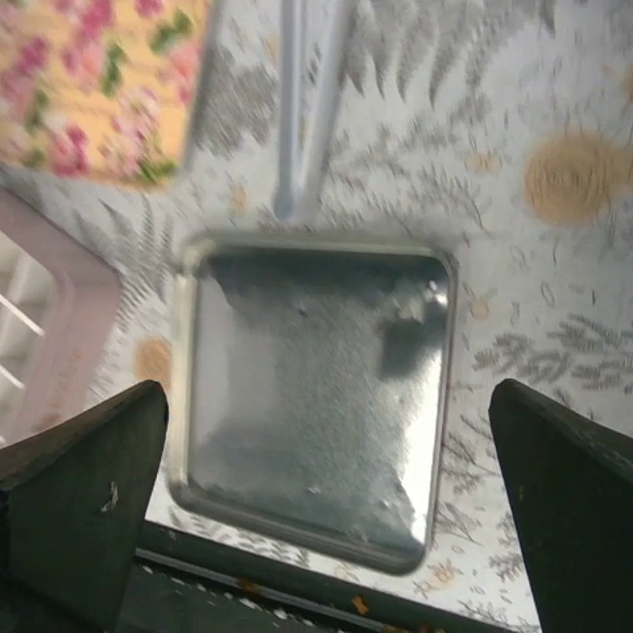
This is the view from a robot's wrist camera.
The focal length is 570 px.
Along the camera's axes (x right, y up, z forward), how many m is the floral lid from the gripper's fingertips in x, in y, and in z? Make each value positive if it lies on that axis's positive side of the fingertips.

(-0.202, 0.206, 0.280)

